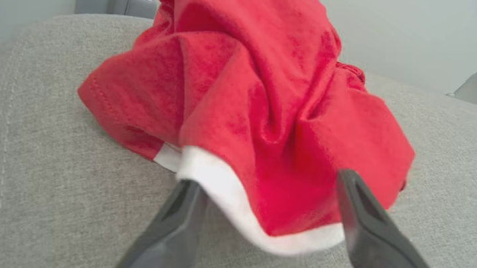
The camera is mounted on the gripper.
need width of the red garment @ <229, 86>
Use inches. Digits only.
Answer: 5.6
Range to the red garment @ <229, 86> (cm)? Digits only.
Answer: 11.4
